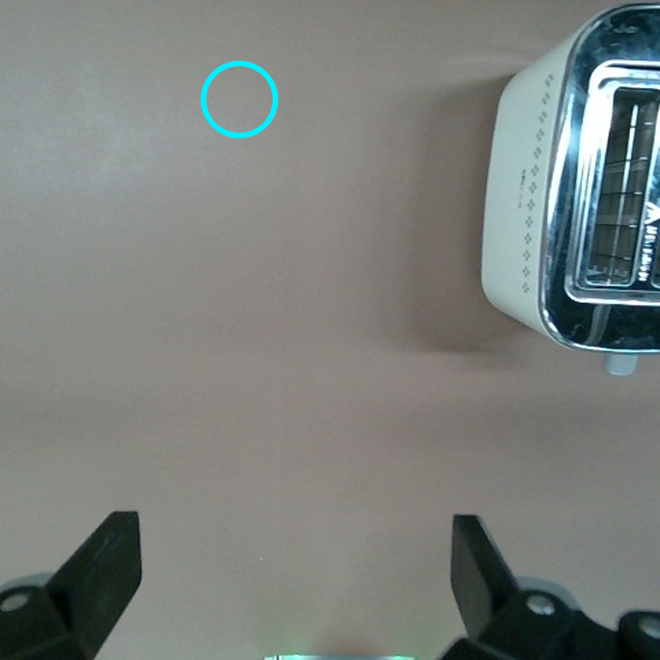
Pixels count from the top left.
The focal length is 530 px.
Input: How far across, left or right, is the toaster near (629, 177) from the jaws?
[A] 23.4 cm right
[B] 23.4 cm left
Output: A
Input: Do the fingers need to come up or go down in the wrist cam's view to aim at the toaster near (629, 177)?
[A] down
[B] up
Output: B
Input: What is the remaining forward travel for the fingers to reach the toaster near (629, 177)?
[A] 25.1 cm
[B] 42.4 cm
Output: A
